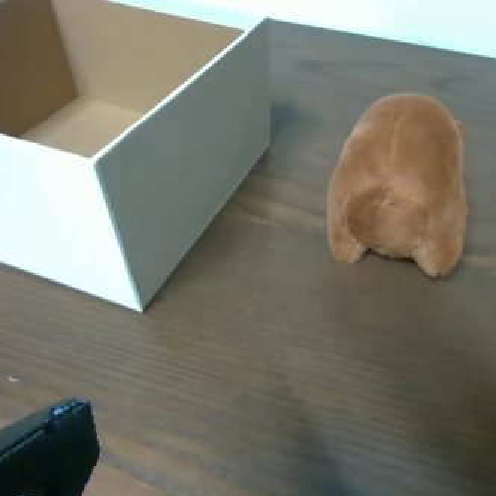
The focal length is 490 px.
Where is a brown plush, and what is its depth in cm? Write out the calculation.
Pixel: (398, 184)
Endpoints: (396, 94), (396, 257)
Apparent size = 257 - 94 = 163 px
Actual size ≈ 9.6 cm
Distance from the camera = focal length × actual size / apparent size = 490 × 9.6 / 163 = 28.9 cm
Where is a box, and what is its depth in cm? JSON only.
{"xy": [59, 118], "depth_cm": 39.4}
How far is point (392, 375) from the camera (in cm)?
25.6
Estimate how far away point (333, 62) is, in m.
0.509
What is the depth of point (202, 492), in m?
0.209
